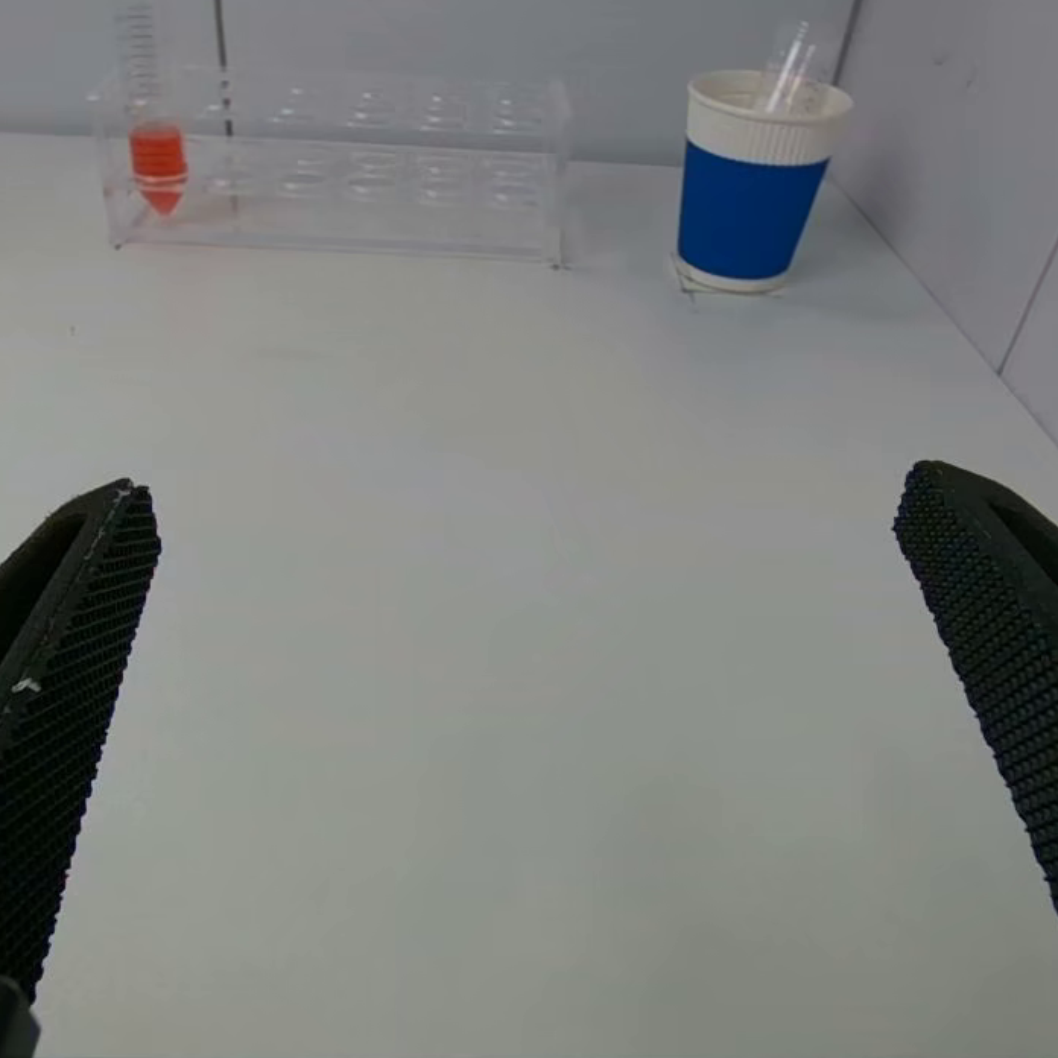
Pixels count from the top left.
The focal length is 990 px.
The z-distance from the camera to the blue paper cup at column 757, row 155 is 45.4 centimeters.
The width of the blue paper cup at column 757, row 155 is 6.3 centimeters.
